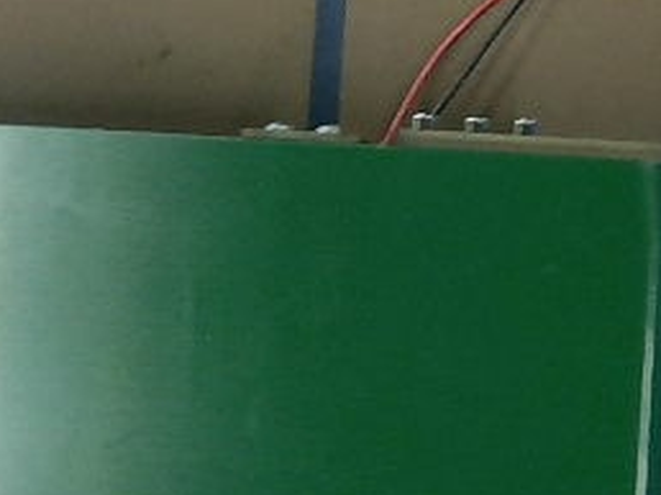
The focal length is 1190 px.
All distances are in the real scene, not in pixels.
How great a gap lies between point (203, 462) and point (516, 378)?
3.66 inches

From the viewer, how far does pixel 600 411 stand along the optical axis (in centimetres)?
33.1

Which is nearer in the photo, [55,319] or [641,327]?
[641,327]

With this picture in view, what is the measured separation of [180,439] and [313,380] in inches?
1.66

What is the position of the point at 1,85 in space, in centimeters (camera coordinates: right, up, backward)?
(-11.1, 5.5, -42.1)

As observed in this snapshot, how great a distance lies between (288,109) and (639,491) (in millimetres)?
173

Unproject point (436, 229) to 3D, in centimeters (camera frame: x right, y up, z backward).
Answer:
(3.0, 0.5, -33.4)

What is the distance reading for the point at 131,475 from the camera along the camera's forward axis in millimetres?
348

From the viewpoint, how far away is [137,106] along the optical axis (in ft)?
1.361

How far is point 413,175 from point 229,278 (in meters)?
0.060

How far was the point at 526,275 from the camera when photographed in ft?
1.088

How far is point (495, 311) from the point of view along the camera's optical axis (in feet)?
1.095

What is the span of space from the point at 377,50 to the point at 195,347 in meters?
0.124

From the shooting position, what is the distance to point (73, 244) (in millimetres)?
349

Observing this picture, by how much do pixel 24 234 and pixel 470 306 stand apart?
0.129 m

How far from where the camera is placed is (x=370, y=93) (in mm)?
405

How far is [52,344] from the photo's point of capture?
35.1 cm

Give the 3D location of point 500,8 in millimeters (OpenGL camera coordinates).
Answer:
(57, 80, -398)

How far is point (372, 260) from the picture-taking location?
33.7cm
